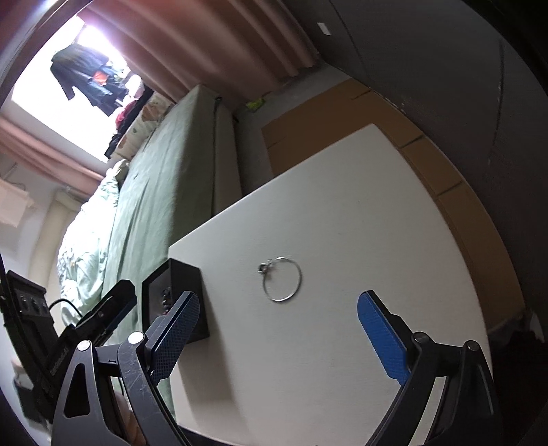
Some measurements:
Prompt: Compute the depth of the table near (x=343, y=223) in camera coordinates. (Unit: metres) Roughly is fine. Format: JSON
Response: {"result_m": 0.21}

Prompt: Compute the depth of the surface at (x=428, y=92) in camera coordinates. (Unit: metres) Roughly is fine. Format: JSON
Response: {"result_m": 0.41}

